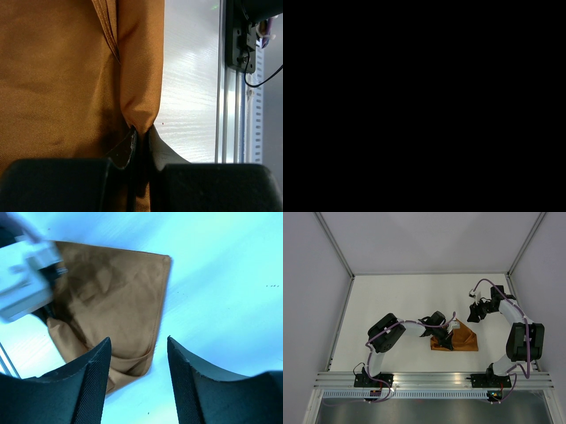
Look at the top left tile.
Tell me the distance from the viewpoint to the cloth at pixel (67, 79). Report lengths in centimetres. -> 12.3
Tell me the distance from the viewpoint to point (144, 53). Report lengths in centimetres. -> 13.2
Tell me the distance from the viewpoint to point (103, 79). Report lengths in centimetres. -> 13.8
Tell me the distance from the viewpoint to point (191, 9). Report lengths in centimetres. -> 20.4
Tell me the distance from the viewpoint to point (228, 136). Report lengths in centimetres. -> 24.2
